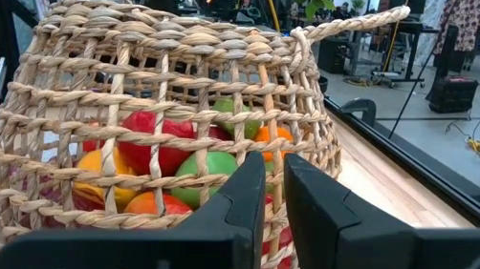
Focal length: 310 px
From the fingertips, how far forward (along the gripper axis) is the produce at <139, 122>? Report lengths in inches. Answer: 2.9 inches
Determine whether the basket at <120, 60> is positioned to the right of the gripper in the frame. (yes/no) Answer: no
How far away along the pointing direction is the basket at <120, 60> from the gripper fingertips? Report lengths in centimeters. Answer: 9.0 centimeters
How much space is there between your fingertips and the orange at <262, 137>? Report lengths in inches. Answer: 4.0 inches
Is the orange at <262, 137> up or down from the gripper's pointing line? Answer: down
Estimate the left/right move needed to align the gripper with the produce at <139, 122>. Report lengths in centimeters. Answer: left: 7.5 centimeters
